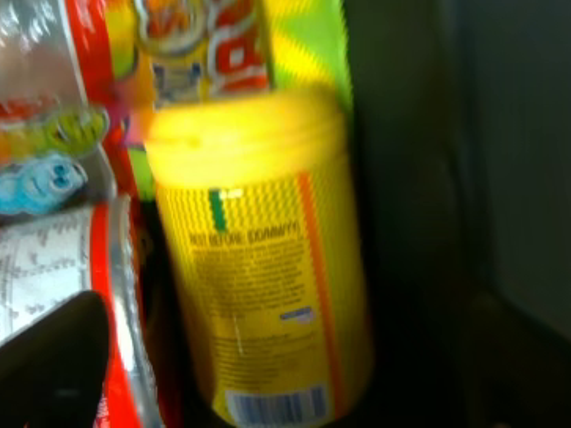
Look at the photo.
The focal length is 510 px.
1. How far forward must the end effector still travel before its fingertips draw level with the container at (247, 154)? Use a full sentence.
Along where the gripper points, the separation between its tips and the container at (247, 154) is 3.9 cm.
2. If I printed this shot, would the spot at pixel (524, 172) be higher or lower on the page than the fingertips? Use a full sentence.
In the shot, the spot at pixel (524, 172) appears higher than the fingertips.
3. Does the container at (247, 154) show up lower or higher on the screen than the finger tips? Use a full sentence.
The container at (247, 154) is higher in the image.
